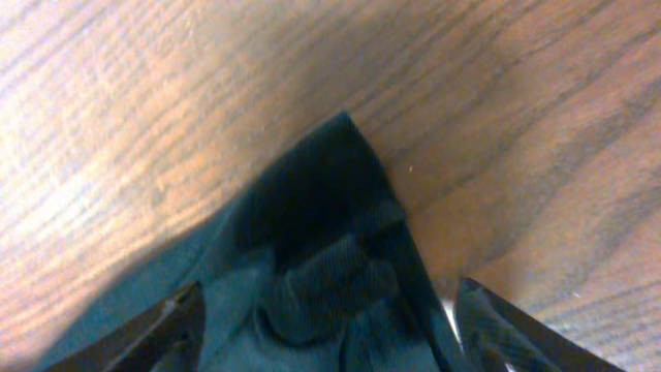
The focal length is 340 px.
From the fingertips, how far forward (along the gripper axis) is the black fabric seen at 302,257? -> About 27 millimeters.
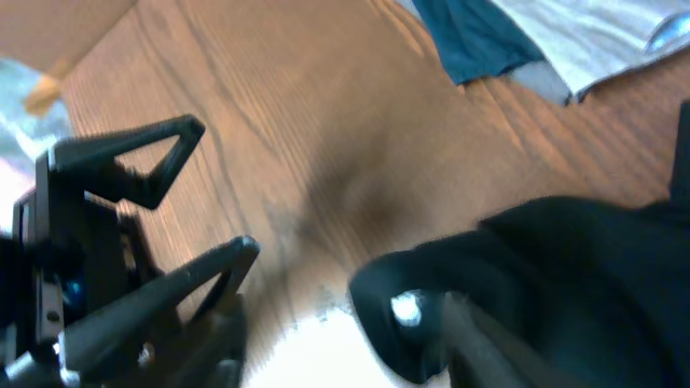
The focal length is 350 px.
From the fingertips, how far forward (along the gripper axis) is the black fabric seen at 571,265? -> About 135 millimeters.
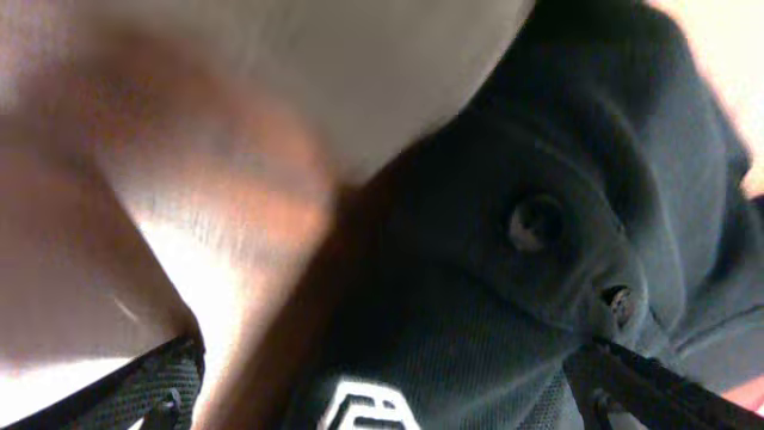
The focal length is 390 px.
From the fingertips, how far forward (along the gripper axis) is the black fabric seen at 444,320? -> About 12 millimeters.
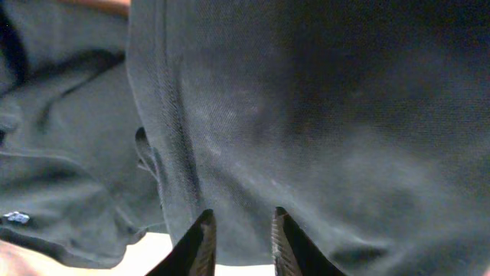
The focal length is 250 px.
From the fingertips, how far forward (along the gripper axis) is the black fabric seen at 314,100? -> About 57 millimeters.
